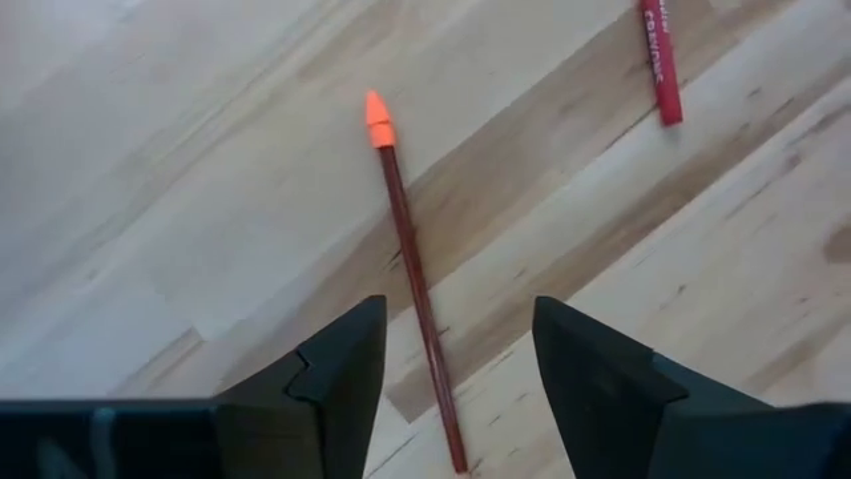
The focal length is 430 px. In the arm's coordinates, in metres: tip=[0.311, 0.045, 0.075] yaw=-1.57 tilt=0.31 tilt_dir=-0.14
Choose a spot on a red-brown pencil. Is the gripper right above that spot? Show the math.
Red-brown pencil: at (415, 288)
Going straight down, the gripper lands at: (443, 276)
Error right in the picture ≈ -0.013 m
Error up in the picture ≈ -0.005 m
Picture right, in the arm's axes = (cos(yaw), sin(yaw)) = (cos(-1.57), sin(-1.57)) = (0.001, -1.000)
Picture up, in the arm's axes = (-sin(yaw), cos(yaw)) = (1.000, 0.001)
Move = error right × picture right + error up × picture up = -0.013 × (0.001, -1.000) + (-0.005) × (1.000, 0.001) = (-0.005, 0.013) m
New position = tip + move = (0.311, 0.045) + (-0.005, 0.013) = (0.306, 0.058) m
Length of the move = √((-0.005)² + 0.013²) = 0.014 m
Lined up (within 0.02 m)? 0.014 < 0.02, so yes
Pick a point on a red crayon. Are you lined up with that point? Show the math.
Red crayon: at (661, 59)
Going straight down, the gripper lands at: (443, 276)
Error right in the picture ≈ 0.098 m
Error up in the picture ≈ 0.098 m
Picture right, in the arm's axes = (cos(yaw), sin(yaw)) = (cos(-1.57), sin(-1.57)) = (0.001, -1.000)
Picture up, in the arm's axes = (-sin(yaw), cos(yaw)) = (1.000, 0.001)
Move = error right × picture right + error up × picture up = 0.098 × (0.001, -1.000) + 0.098 × (1.000, 0.001) = (0.098, -0.098) m
New position = tip + move = (0.311, 0.045) + (0.098, -0.098) = (0.409, -0.053) m
Length of the move = √(0.098² + (-0.098)²) = 0.139 m
Lined up (within 0.02 m)? 0.139 ≥ 0.02, so no
